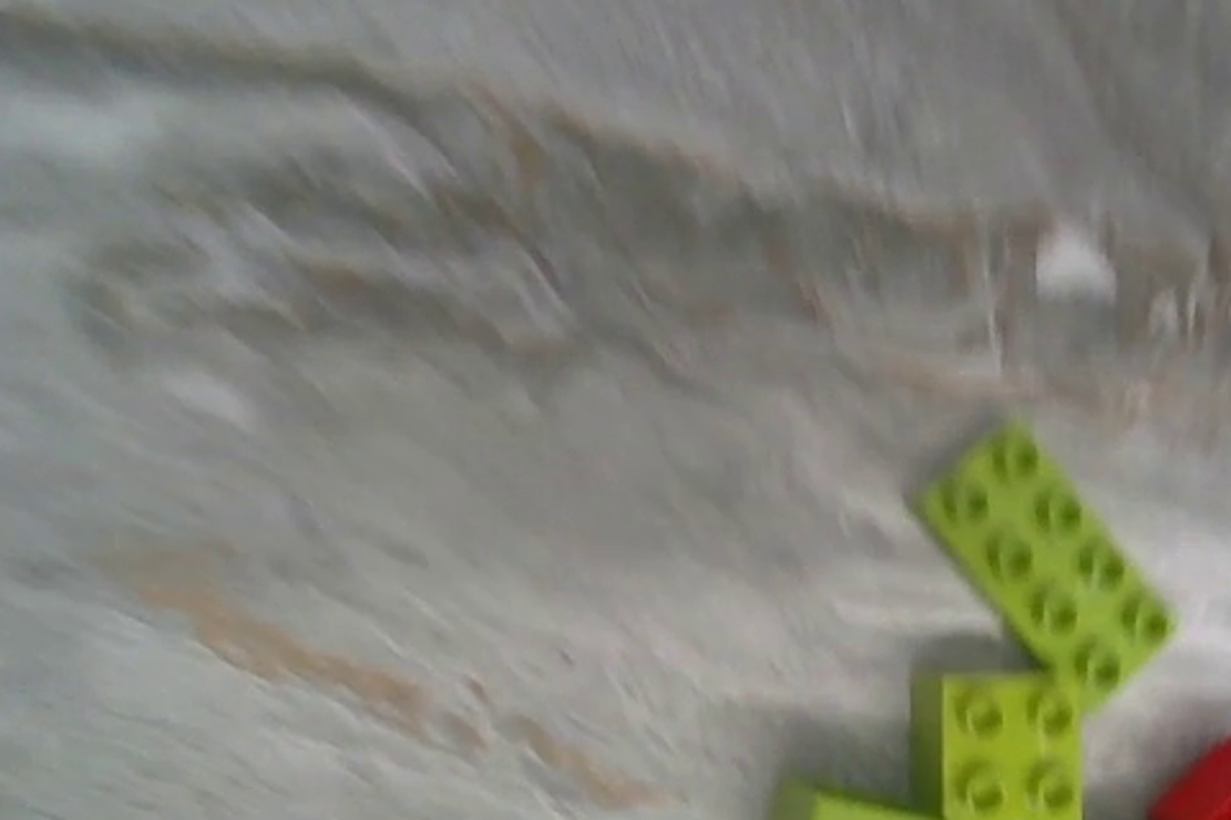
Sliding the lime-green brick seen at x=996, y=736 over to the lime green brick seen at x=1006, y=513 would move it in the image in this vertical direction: up.
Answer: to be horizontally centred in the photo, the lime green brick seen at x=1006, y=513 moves left.
